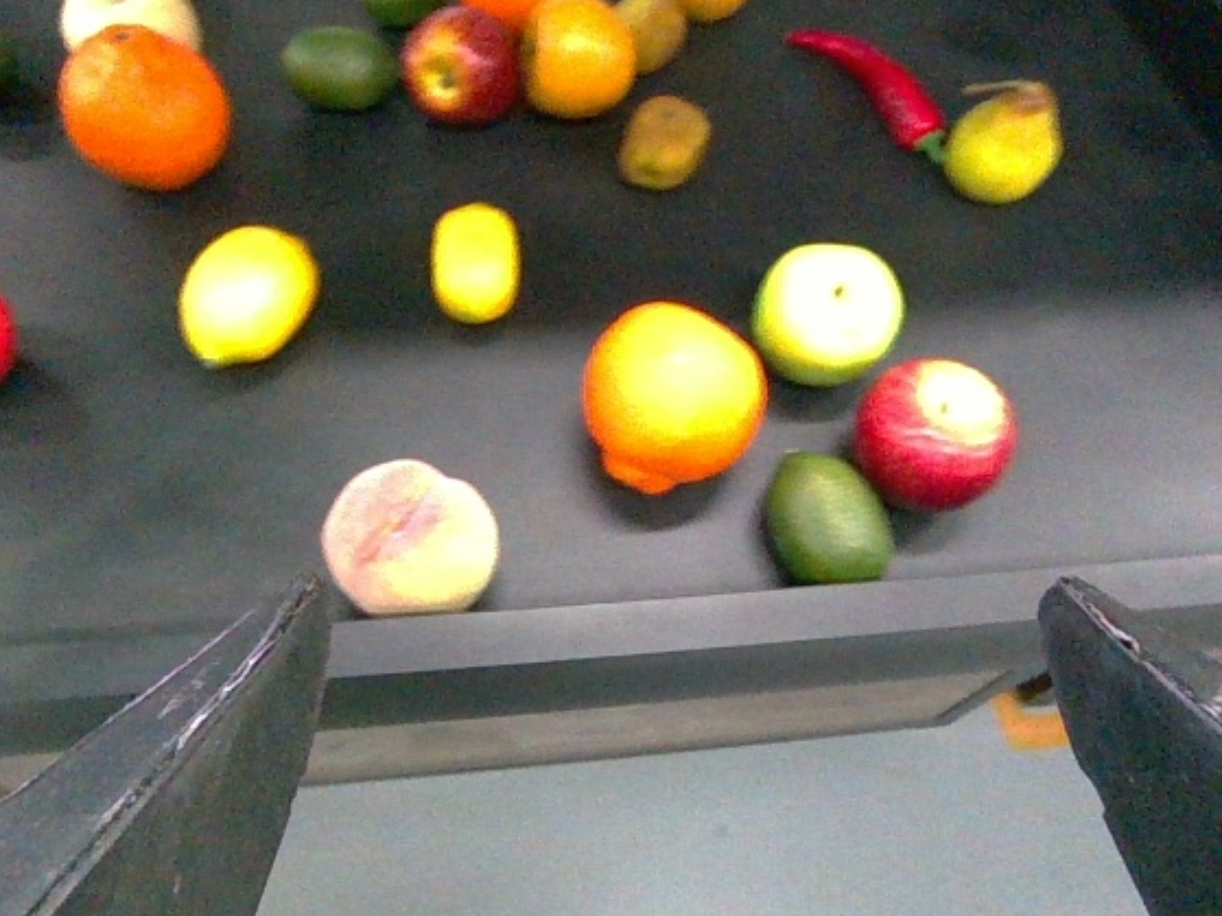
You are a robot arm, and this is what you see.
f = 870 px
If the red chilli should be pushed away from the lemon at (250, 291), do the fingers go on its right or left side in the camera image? left
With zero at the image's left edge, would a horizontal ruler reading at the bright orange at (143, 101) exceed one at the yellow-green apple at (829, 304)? no
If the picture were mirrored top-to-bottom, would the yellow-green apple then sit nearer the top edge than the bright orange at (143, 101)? yes
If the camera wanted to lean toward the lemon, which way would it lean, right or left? left
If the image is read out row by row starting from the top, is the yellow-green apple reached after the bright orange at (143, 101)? yes
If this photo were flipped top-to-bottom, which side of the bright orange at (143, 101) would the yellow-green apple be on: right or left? right
